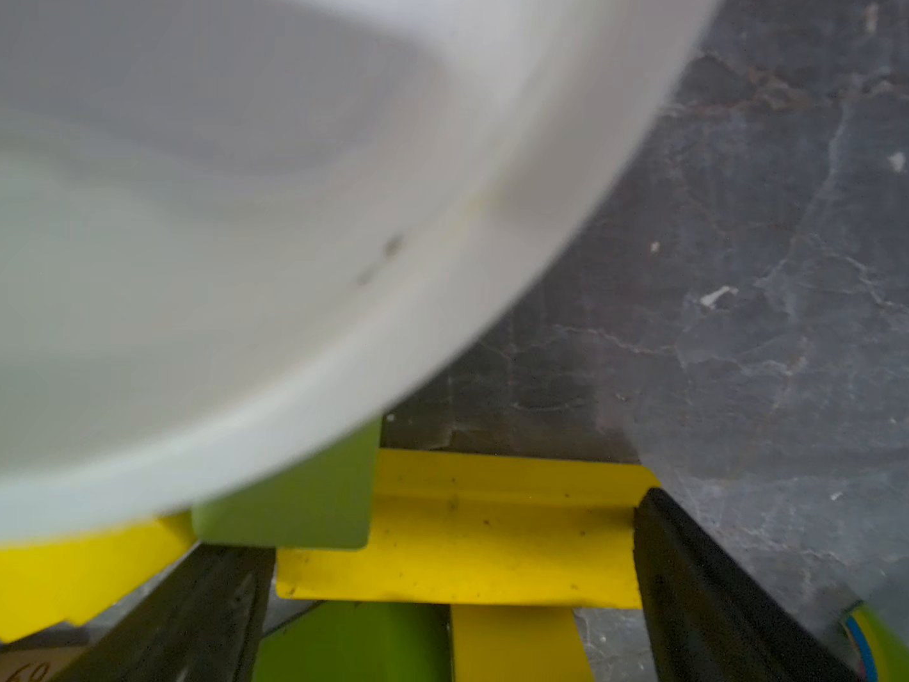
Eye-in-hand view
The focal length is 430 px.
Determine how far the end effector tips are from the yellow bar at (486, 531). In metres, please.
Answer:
0.008 m
